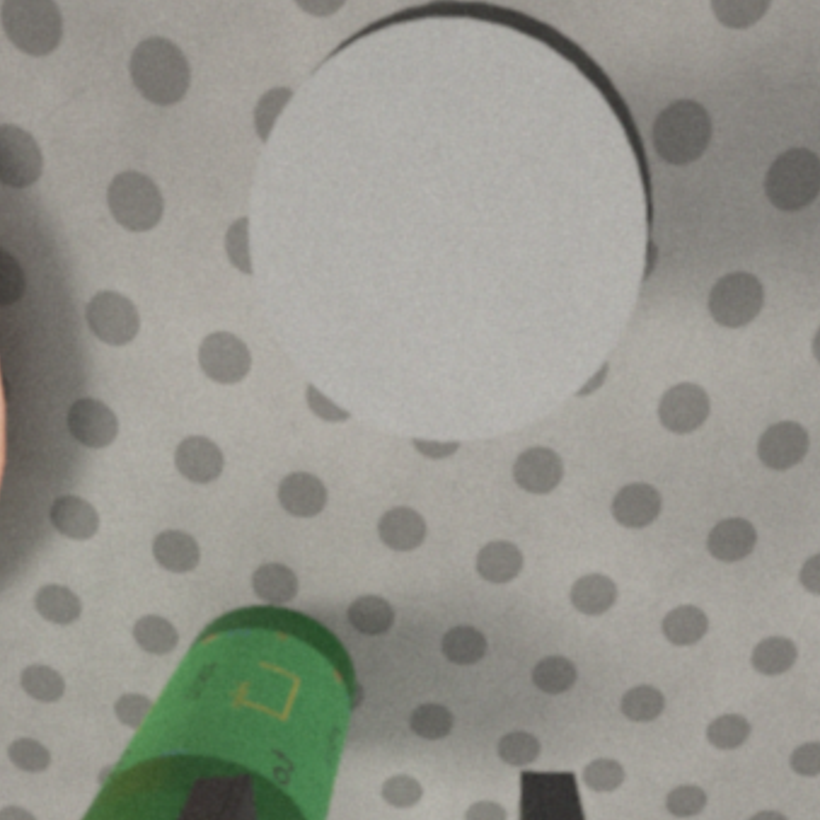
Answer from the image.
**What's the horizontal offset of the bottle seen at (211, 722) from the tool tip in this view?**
Left: 4.8 centimetres.

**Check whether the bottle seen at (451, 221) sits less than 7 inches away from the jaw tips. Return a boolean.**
True

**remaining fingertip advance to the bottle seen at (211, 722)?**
6.7 centimetres.

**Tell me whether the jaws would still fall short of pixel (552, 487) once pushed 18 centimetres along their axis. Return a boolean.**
False

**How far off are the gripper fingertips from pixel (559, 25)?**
17.6 centimetres.

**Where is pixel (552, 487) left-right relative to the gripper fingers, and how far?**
Right: 3.9 centimetres.

